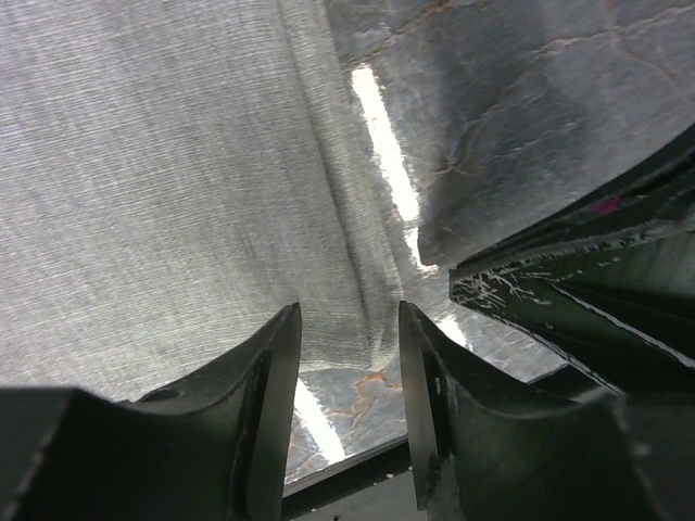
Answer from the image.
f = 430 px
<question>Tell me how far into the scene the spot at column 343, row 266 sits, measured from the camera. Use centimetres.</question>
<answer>14.1 centimetres</answer>
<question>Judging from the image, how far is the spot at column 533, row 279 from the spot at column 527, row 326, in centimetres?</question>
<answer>1.9 centimetres</answer>
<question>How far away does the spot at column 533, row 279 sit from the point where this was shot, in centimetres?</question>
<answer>12.5 centimetres</answer>
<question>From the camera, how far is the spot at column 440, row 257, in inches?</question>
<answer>6.6 inches</answer>
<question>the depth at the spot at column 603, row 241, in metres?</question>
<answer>0.102 metres</answer>
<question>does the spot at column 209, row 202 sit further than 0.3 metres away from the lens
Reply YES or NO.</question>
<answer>NO</answer>
